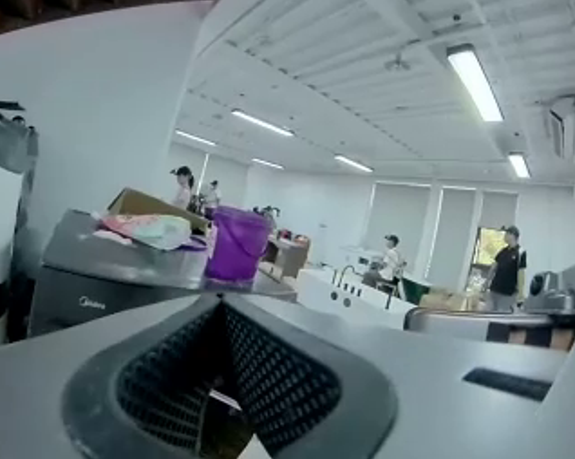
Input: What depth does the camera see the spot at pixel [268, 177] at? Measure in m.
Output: Roughly 6.754 meters
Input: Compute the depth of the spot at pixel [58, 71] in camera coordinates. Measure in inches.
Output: Roughly 41.9 inches
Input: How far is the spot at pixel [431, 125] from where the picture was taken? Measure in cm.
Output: Roughly 338.9 centimeters
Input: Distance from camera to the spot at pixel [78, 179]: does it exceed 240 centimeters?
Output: No
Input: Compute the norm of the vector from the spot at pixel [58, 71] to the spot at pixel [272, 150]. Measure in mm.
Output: Roughly 4677 millimeters
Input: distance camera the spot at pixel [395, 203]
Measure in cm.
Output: Roughly 582.0 centimeters
